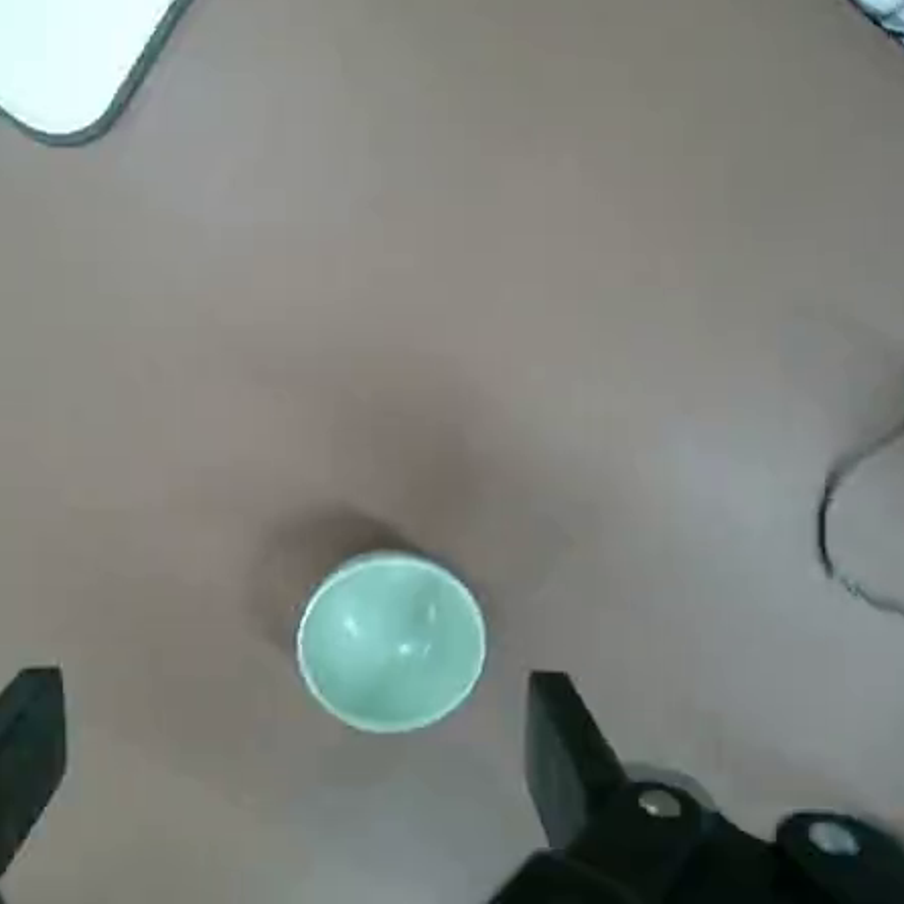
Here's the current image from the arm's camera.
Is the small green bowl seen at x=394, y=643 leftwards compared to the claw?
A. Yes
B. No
B. No

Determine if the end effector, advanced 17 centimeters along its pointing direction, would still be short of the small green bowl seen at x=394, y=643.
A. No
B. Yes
B. Yes

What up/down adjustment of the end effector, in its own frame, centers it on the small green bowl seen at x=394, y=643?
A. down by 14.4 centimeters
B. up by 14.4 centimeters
A. down by 14.4 centimeters

